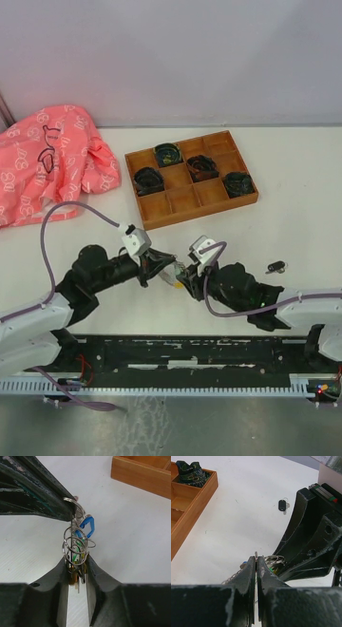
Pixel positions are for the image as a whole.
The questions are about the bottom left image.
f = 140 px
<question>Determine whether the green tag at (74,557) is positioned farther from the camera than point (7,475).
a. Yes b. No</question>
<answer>a</answer>
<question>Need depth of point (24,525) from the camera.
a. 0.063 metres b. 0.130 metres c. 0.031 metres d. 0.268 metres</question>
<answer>d</answer>
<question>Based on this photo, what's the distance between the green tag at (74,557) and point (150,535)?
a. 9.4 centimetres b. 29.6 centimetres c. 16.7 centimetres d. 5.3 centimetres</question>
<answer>c</answer>
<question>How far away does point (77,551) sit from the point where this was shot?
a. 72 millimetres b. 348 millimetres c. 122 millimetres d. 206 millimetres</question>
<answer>c</answer>
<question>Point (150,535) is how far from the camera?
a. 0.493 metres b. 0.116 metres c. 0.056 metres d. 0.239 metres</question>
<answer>d</answer>
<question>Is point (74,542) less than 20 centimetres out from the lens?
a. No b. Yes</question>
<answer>b</answer>
